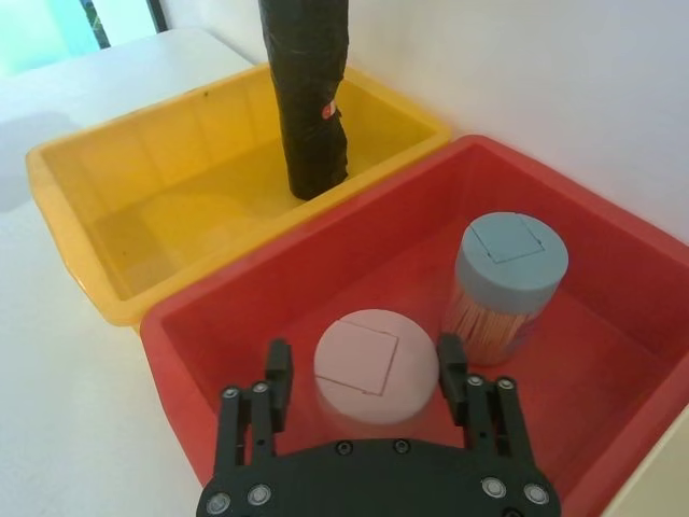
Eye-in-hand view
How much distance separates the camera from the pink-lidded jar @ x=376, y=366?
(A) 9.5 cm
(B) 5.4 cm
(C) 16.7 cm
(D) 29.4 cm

C

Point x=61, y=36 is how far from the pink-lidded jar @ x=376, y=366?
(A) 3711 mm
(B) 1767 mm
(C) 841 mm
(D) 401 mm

B

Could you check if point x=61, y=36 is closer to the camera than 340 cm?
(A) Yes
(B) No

A

